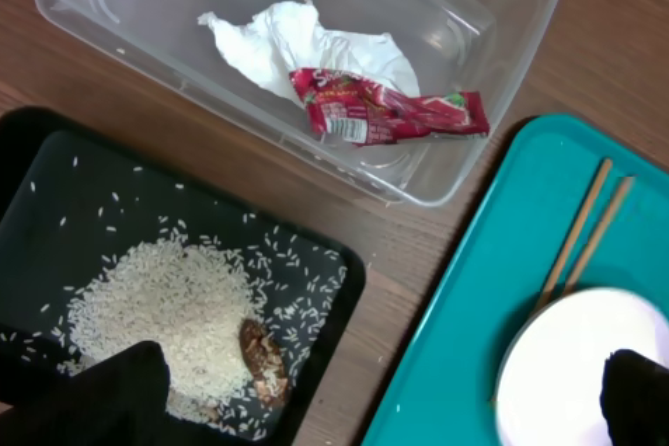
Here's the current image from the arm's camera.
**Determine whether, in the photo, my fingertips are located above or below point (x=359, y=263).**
Below.

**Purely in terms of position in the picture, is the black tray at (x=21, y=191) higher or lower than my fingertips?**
Higher.

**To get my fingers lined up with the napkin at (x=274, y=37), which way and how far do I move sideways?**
Left: 8.0 cm.

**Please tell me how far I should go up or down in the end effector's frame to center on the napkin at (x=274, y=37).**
Up: 3.8 cm.

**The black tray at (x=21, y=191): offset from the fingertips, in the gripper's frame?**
Left: 26.6 cm, down: 6.3 cm and forward: 22.8 cm.

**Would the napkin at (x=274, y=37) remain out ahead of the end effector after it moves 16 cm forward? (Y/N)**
Y.

